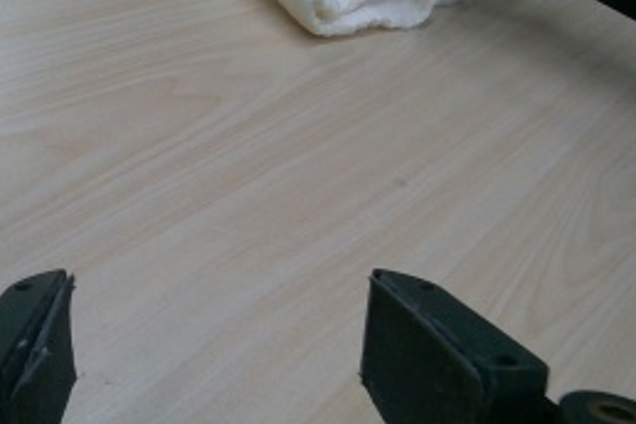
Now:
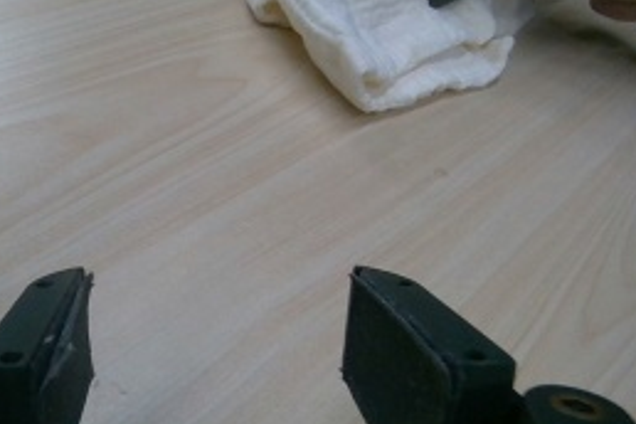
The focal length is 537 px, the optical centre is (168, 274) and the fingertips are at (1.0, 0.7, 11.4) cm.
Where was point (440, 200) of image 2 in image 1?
[399, 208]
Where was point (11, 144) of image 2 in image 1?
out of view
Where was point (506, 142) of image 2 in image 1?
[459, 155]
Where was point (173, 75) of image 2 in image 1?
[151, 93]
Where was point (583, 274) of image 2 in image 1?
[529, 275]
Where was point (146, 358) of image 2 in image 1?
[129, 352]
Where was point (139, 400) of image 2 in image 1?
[123, 393]
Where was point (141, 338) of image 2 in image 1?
[124, 334]
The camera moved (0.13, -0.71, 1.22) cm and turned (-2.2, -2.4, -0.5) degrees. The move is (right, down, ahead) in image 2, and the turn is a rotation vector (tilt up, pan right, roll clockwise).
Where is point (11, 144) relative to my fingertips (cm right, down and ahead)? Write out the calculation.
Same point in image 1: out of view, so can't triangulate
Depth by eye ≈ 19.6 cm
Right of the camera = (x − centre x) × depth / focal length = (11 − 168) × 19.6 / 537 = -5.7 cm
Down from the camera = (y − centre y) × depth / focal length = (144 − 274) × 19.6 / 537 = -4.7 cm
From the fingertips = (right, down, depth) − fingertips = (-5.7, -4.7, 19.6) − (1.0, 0.7, 11.4) = (-6.7, -5.4, 8.2) cm
Between the fingers? no
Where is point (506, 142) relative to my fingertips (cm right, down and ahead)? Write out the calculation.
Same point in image 1: (459, 155)
Lens distortion: small
Without the rotation = (459, 155) rotated by (2.2, 2.4, 0.5) degrees = (493, 133)
Parallax in x = 493 − 506 = -13 px
Pixels from centre = 493 − 168 = 325 px
Depth = (focal length × move right − pixels from centre × move ahead) / parallax = (537 × 0.13 − 325 × 1.22) / (-13) = (69.81 − 396.5) / (-13) = -326.69 / (-13) = 25.1 cm
Right of the camera ≈ 16.0 cm
Down from the camera ≈ -6.2 cm
From the fingertips = (right, down, depth) − fingertips = (16.0, -6.2, 25.1) − (1.0, 0.7, 11.4) = (15.0, -6.9, 13.7) cm
Between the fingers? no
